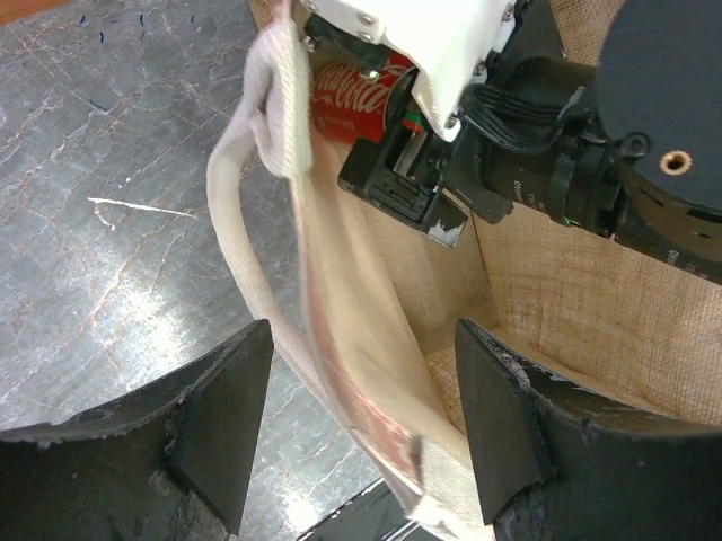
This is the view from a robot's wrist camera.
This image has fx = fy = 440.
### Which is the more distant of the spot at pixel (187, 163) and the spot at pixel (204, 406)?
The spot at pixel (187, 163)

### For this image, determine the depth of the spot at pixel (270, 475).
0.373 m

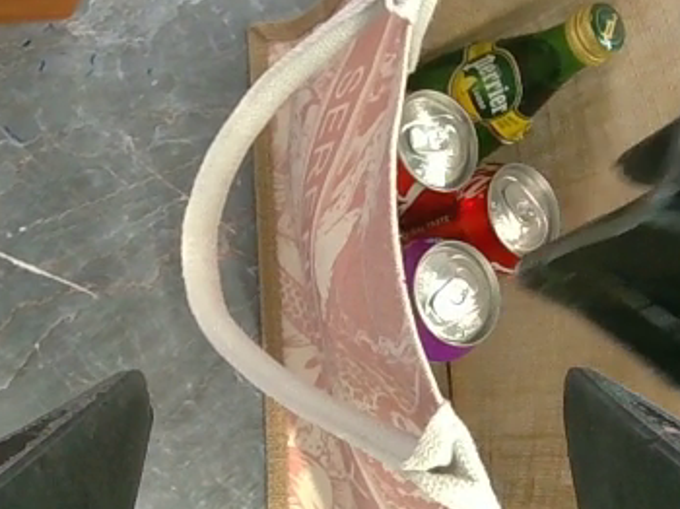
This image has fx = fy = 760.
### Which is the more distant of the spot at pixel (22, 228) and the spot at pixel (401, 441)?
The spot at pixel (22, 228)

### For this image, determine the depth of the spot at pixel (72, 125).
0.414 m

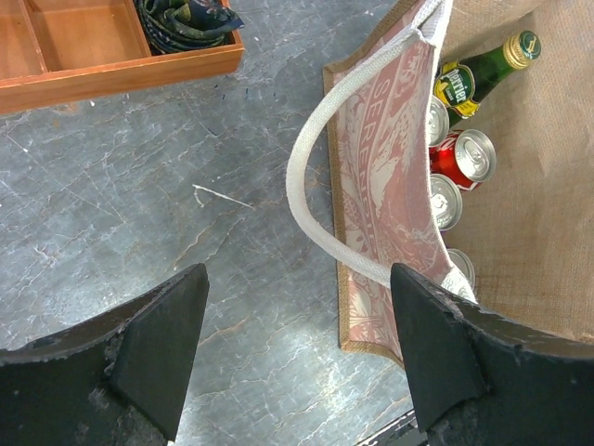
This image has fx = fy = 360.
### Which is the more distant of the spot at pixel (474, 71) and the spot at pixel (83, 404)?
The spot at pixel (474, 71)

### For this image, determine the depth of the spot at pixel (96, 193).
0.343 m

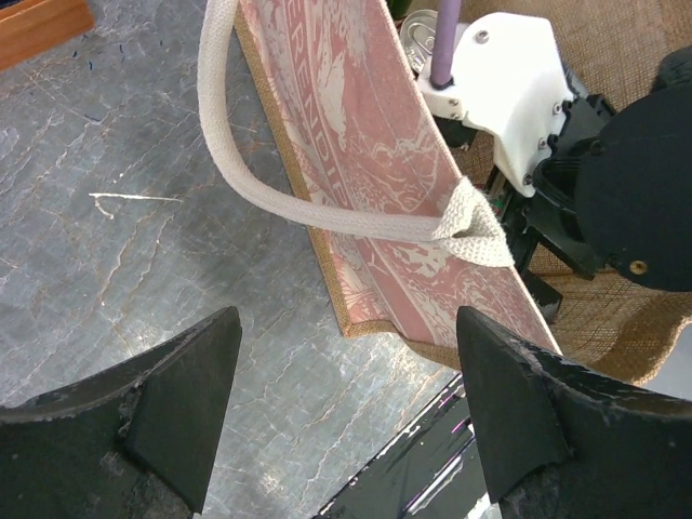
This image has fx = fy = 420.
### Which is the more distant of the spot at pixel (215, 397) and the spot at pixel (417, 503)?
The spot at pixel (417, 503)

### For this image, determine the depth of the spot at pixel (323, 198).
0.363 m

